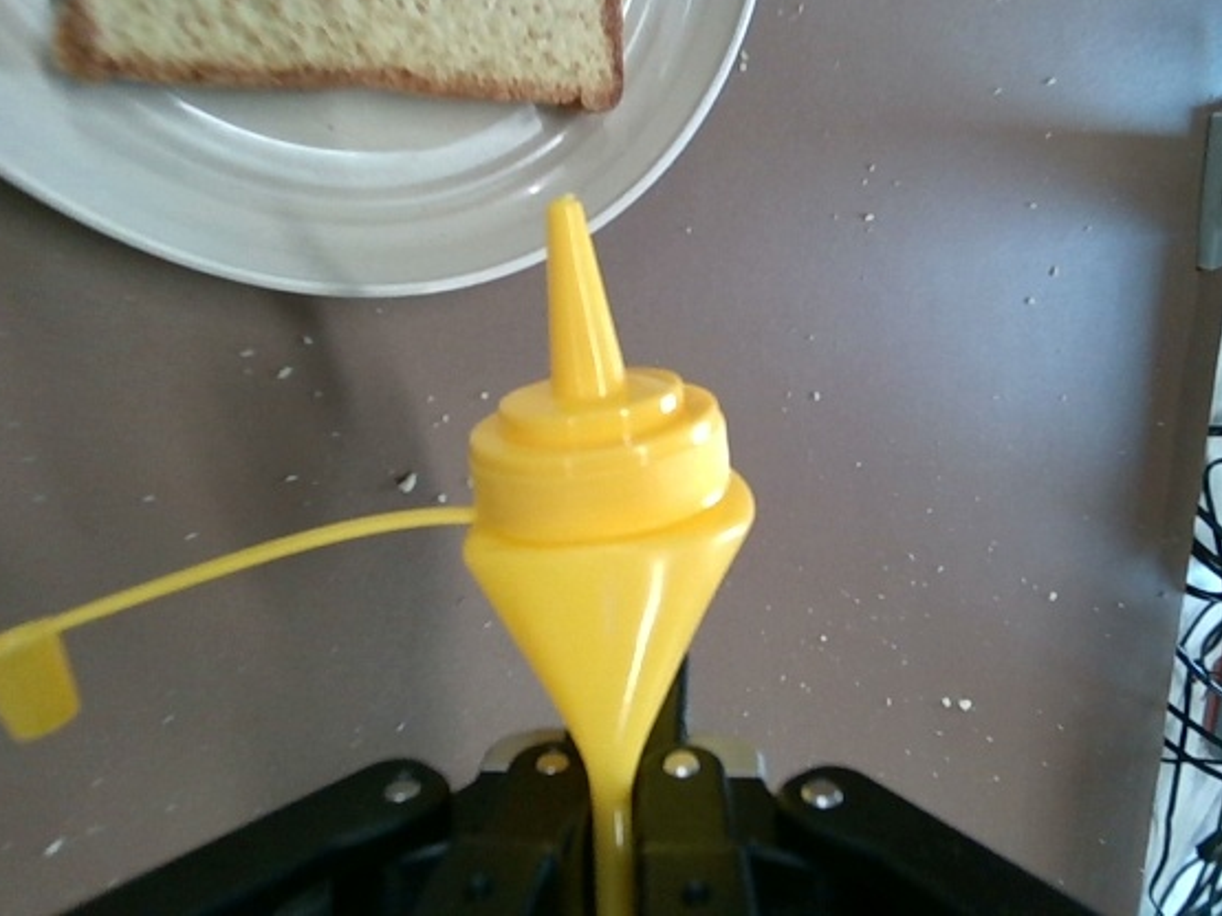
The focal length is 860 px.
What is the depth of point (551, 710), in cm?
28.7
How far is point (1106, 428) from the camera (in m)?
0.443
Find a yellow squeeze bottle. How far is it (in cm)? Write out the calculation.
Location: (613, 509)
Edges: (474, 522), (712, 595)
Span in pixels = sqrt((712 - 474)^2 + (595 - 522)^2) = 249 px
True span: about 3.5 cm
Depth = focal length * true span / span in pixels = 860 * 3.5 / 249 = 12.1 cm
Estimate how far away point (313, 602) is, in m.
0.229
